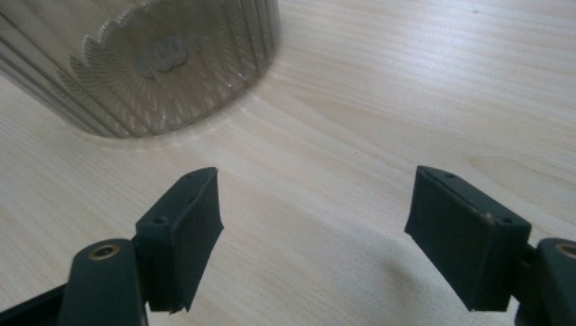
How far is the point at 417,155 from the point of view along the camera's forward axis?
148 millimetres

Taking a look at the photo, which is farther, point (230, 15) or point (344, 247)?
point (230, 15)

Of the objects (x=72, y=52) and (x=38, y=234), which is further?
(x=38, y=234)

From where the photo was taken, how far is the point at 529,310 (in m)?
0.061

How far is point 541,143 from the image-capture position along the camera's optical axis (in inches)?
5.57

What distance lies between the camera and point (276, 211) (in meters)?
0.144

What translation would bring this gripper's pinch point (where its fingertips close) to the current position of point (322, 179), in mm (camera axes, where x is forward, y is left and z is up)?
(36, -9, -2)

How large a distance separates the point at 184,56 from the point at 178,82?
0.015 meters

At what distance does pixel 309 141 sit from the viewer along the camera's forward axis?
6.37 inches

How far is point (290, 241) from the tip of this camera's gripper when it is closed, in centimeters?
3.8

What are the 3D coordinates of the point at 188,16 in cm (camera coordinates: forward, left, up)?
(14.0, 4.7, 7.0)

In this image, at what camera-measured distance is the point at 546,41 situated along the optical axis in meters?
0.174

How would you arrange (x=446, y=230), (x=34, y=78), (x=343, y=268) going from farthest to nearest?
(x=34, y=78), (x=343, y=268), (x=446, y=230)

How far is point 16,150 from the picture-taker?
0.636ft

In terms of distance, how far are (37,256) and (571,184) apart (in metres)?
0.258

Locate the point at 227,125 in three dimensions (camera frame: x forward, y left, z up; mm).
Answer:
(177, 36, 22)

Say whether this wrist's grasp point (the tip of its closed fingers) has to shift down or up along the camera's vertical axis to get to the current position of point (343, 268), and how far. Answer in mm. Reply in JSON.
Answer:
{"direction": "down", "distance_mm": 38}

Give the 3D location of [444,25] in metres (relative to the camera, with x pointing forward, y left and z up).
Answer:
(0.194, -0.104, 0.092)

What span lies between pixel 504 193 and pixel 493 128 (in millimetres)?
37

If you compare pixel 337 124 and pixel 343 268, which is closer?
pixel 343 268

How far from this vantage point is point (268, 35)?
185mm

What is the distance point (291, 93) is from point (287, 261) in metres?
0.101

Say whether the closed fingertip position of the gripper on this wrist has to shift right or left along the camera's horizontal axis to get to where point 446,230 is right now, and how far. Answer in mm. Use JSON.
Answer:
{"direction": "right", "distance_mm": 34}

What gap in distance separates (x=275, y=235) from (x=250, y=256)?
0.014m

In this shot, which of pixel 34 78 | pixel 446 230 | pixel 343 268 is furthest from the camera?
pixel 34 78

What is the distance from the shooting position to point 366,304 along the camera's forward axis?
117 millimetres

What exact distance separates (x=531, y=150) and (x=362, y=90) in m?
0.089
